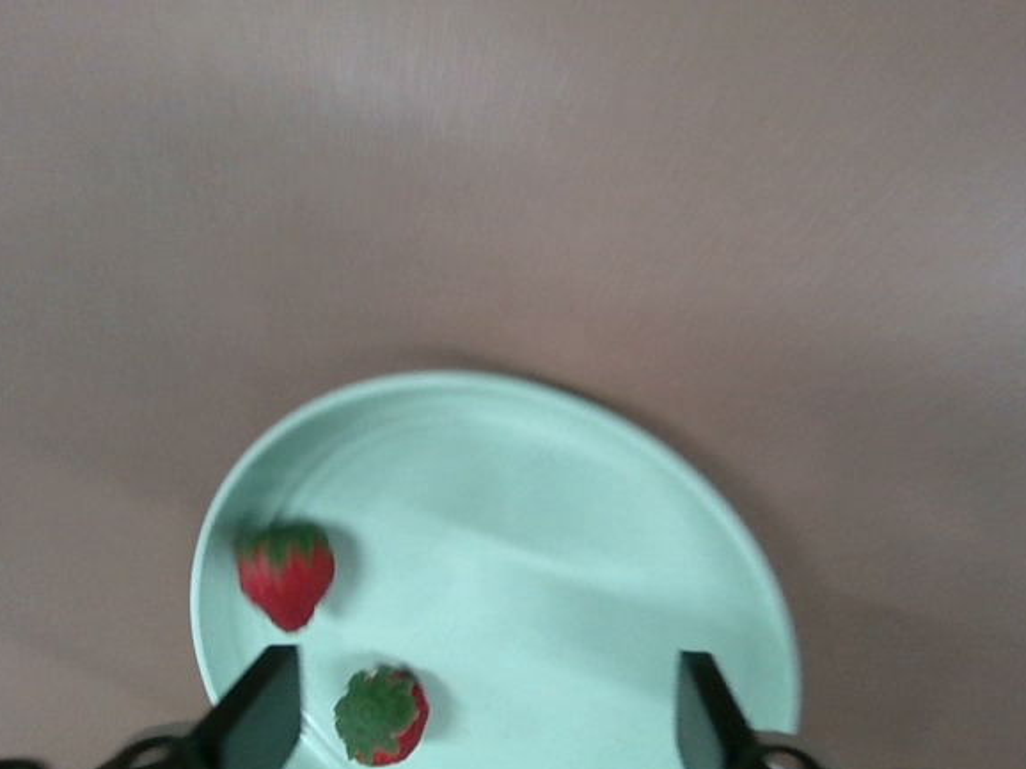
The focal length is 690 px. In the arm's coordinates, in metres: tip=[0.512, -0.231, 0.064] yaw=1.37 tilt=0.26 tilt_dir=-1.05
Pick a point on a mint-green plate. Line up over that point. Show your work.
Mint-green plate: pixel (533, 554)
Spot straight below the gripper: (541, 570)
Offset right in the image ≈ -0.003 m
Offset up in the image ≈ 0.005 m
Image right, in the arm's axes = (cos(yaw), sin(yaw)) = (cos(1.37), sin(1.37)) = (0.199, 0.980)
Image up, in the arm's axes = (-sin(yaw), cos(yaw)) = (-0.980, 0.199)
Move = offset right × image right + offset up × image up = -0.003 × (0.199, 0.980) + 0.005 × (-0.980, 0.199) = (-0.005, -0.002) m
Target = tip + move = (0.512, -0.231) + (-0.005, -0.002) = (0.507, -0.233) m
Length of the move = √((-0.005)² + (-0.002)²) = 0.005 m
Lined up before the move (within 0.02 m)? 0.005 < 0.02, so yes
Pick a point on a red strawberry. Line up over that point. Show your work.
Red strawberry: pixel (284, 563)
Spot straight below the gripper: (541, 570)
Offset right in the image ≈ -0.084 m
Offset up in the image ≈ 0.003 m
Image right, in the arm's axes = (cos(yaw), sin(yaw)) = (cos(1.37), sin(1.37)) = (0.199, 0.980)
Image up, in the arm's axes = (-sin(yaw), cos(yaw)) = (-0.980, 0.199)
Move = offset right × image right + offset up × image up = -0.084 × (0.199, 0.980) + 0.003 × (-0.980, 0.199) = (-0.020, -0.082) m
Target = tip + move = (0.512, -0.231) + (-0.020, -0.082) = (0.492, -0.313) m
Length of the move = √((-0.020)² + (-0.082)²) = 0.084 m
Lined up before the move (within 0.02 m)? 0.084 ≥ 0.02, so no
